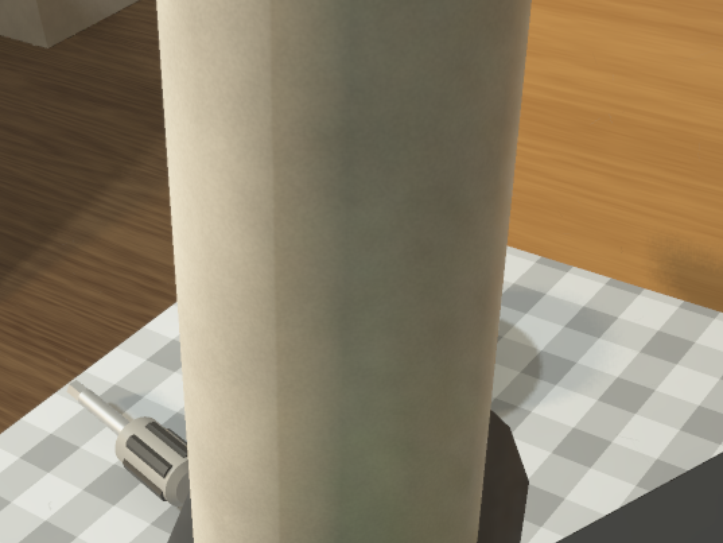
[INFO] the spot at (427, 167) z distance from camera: 24 centimetres
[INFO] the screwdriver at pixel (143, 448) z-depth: 56 centimetres
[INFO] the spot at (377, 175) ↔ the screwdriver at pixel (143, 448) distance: 34 centimetres
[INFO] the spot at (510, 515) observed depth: 35 centimetres
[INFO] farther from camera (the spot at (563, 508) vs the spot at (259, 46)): the spot at (563, 508)
